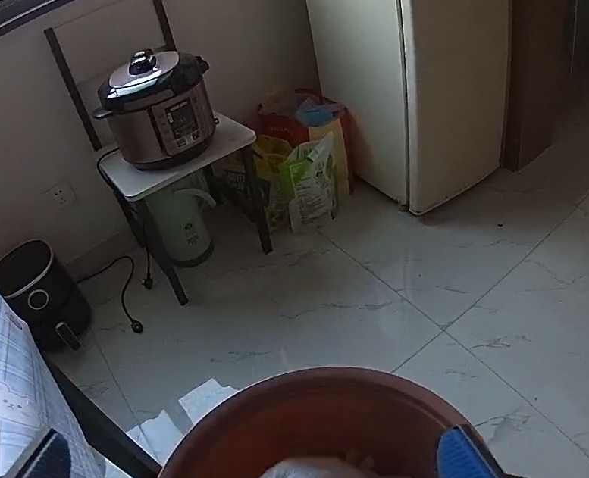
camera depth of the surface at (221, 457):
13.5 in.
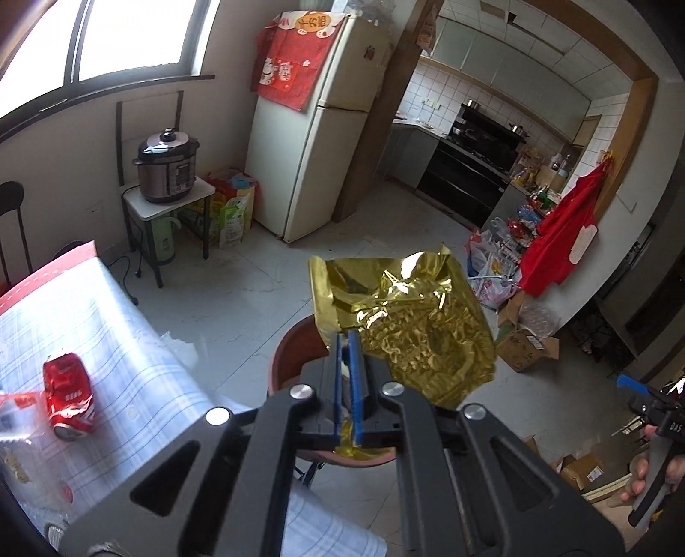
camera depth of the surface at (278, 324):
47.1 in.
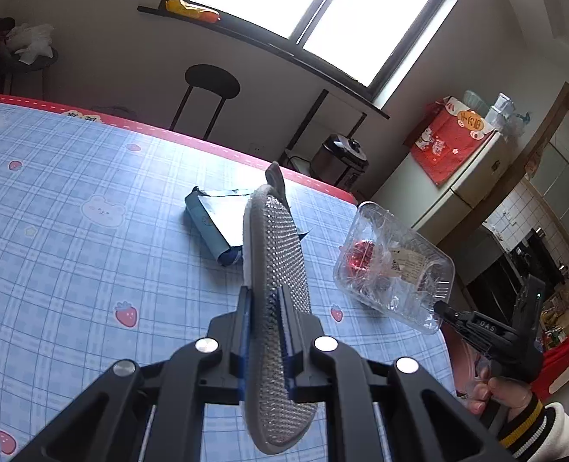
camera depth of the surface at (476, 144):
49.1 in.
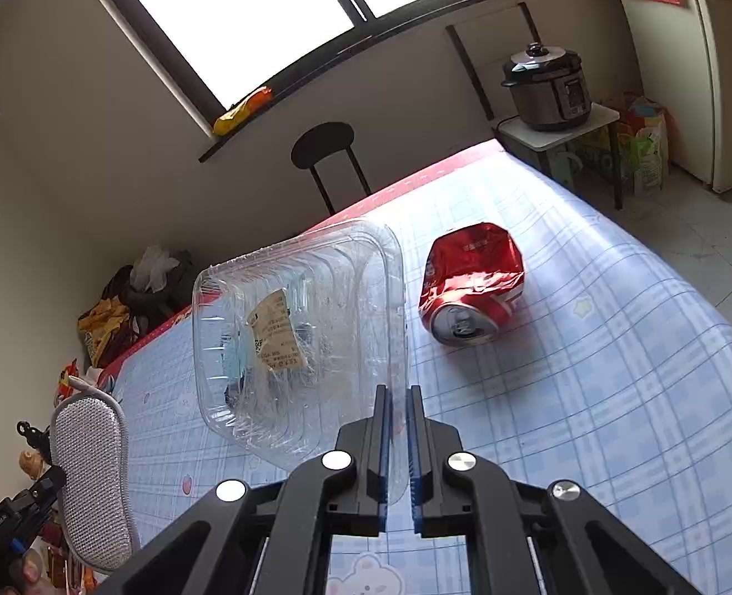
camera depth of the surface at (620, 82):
39.8 in.
